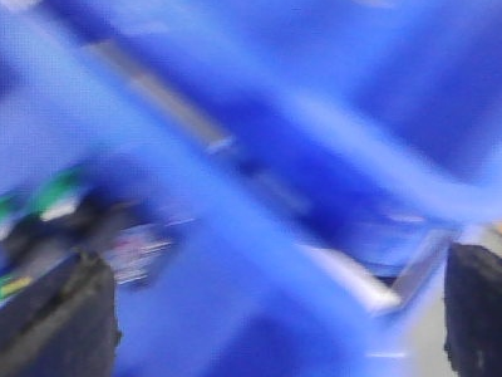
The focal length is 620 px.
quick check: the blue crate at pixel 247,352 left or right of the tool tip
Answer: left
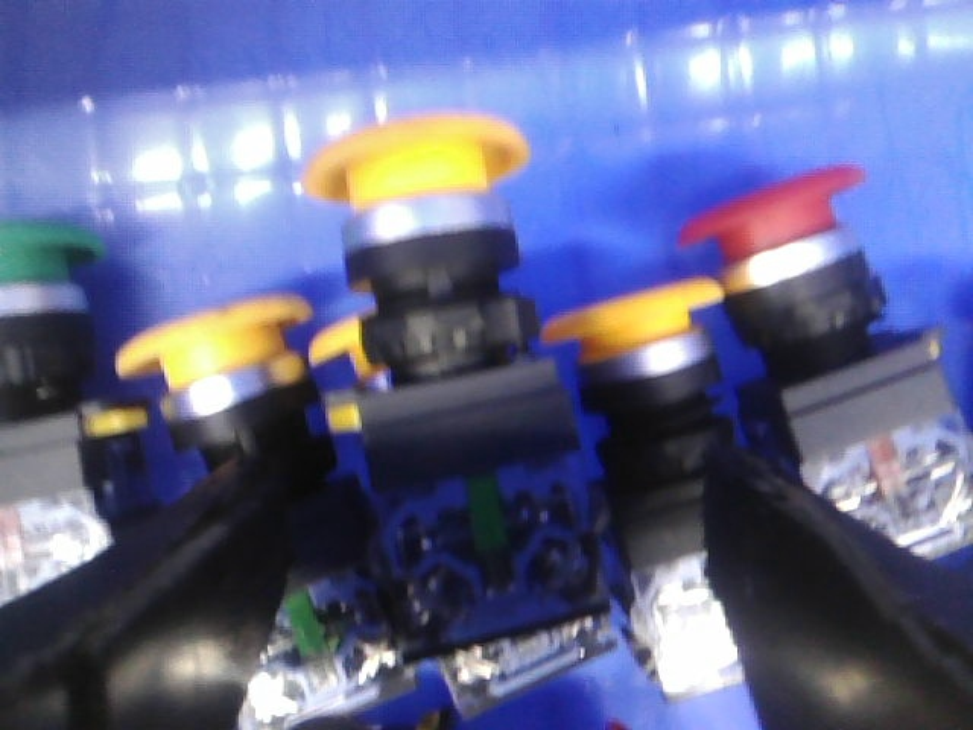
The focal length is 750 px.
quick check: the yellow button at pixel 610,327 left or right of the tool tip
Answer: right
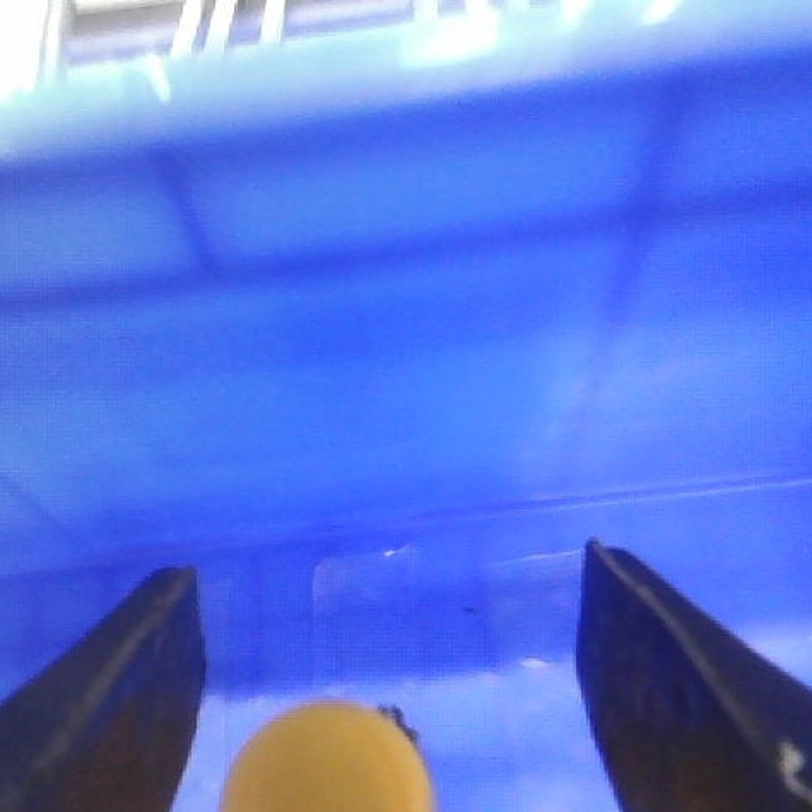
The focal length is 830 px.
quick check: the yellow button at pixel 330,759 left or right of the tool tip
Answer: left
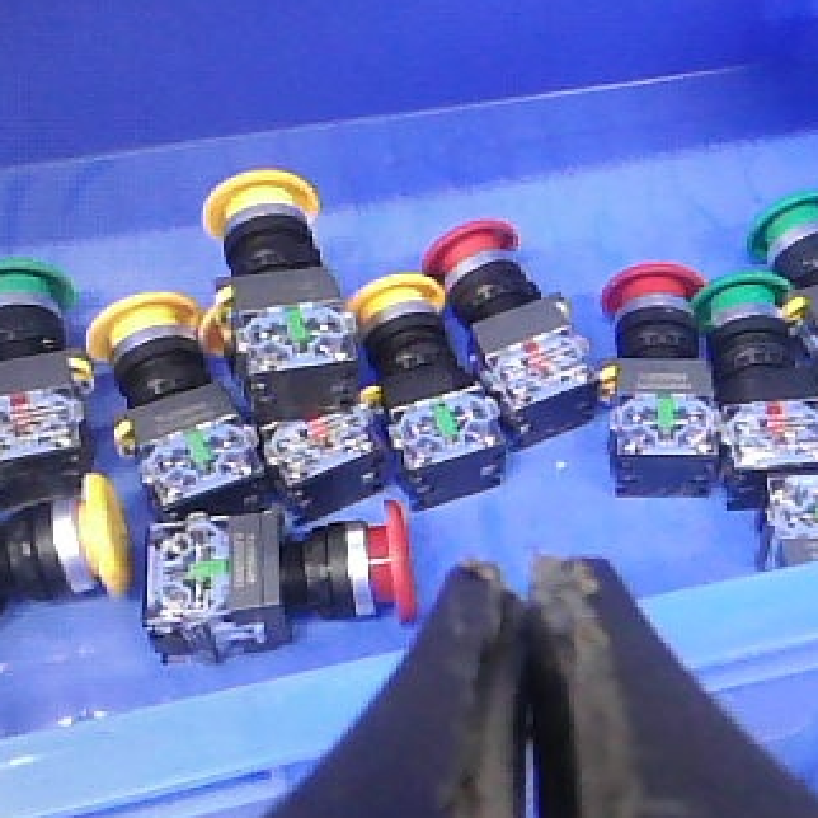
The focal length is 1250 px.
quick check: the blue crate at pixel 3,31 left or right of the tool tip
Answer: left
